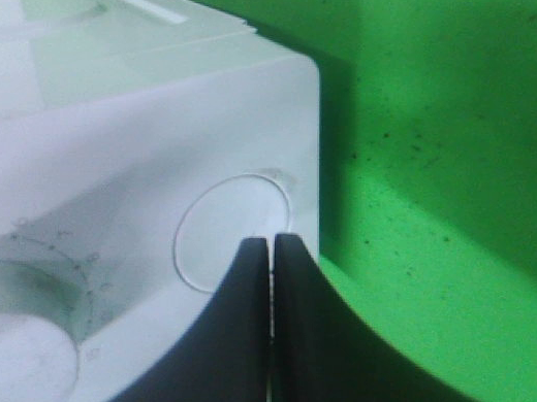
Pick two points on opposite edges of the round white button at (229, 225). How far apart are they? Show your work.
Real span ≈ 3.3 cm
Opposite edges: (176, 269), (278, 185)
Span in the image = √((278 - 176)² + (269 - 185)²) = 132 px
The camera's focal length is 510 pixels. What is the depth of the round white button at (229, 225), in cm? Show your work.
Depth = focal length × real span / span in the image = 510 × 3.3 / 132 = 12.8 cm
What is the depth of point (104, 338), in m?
0.125
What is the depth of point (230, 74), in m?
0.121
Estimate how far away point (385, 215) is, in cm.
15.1
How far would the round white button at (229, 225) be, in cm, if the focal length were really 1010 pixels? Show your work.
Depth = focal length × real span / span in the image = 1010 × 3.3 / 132 = 25.2 cm
